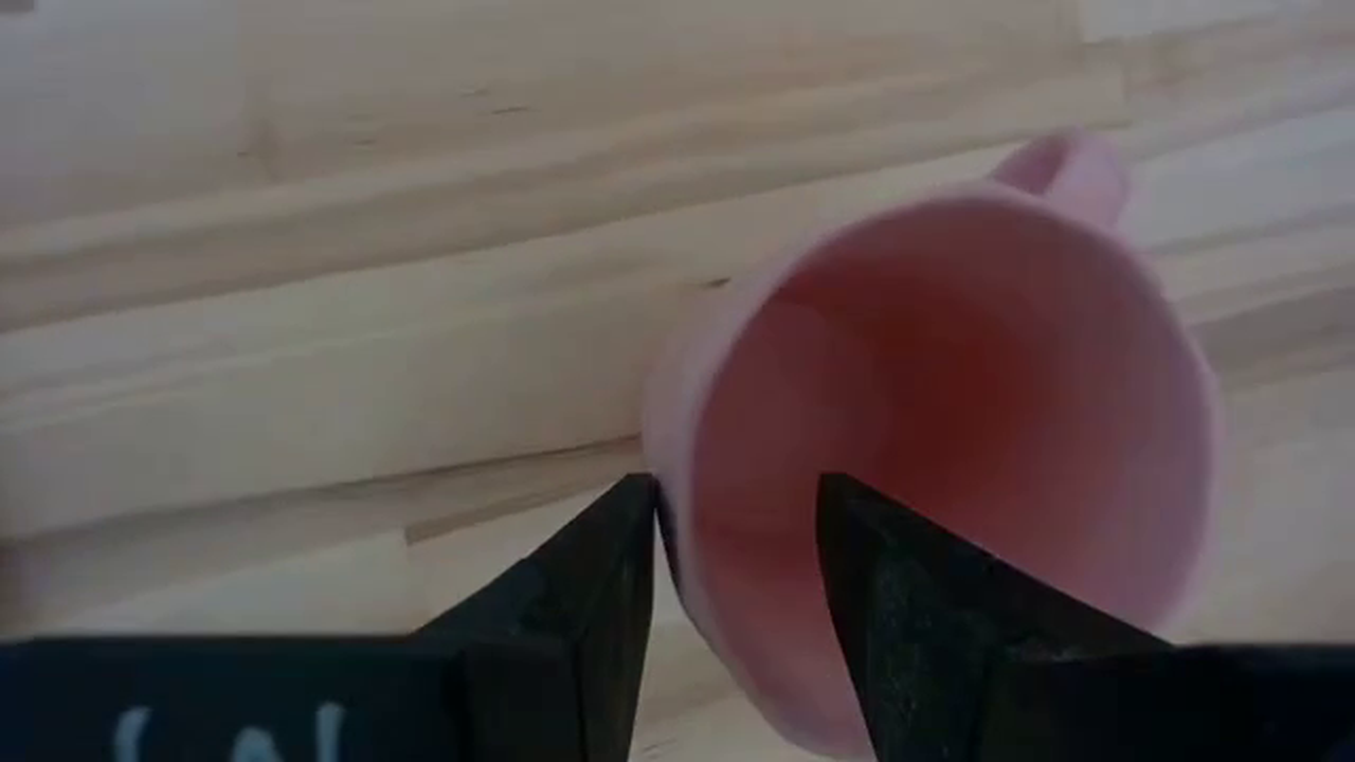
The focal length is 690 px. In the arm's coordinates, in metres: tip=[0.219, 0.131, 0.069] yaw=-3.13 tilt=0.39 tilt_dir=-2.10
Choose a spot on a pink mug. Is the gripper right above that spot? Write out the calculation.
Pink mug: pixel (953, 358)
Spot straight below the gripper: (657, 450)
Error right in the image ≈ 0.058 m
Error up in the image ≈ 0.024 m
Image right, in the arm's axes = (cos(yaw), sin(yaw)) = (cos(-3.13), sin(-3.13)) = (-1.000, -0.012)
Image up, in the arm's axes = (-sin(yaw), cos(yaw)) = (0.012, -1.000)
Move = error right × image right + error up × image up = 0.058 × (-1.000, -0.012) + 0.024 × (0.012, -1.000) = (-0.058, -0.025) m
Target = tip + move = (0.219, 0.131) + (-0.058, -0.025) = (0.161, 0.106) m
Length of the move = √((-0.058)² + (-0.025)²) = 0.063 m
Lined up (within 0.02 m)? 0.063 ≥ 0.02, so no
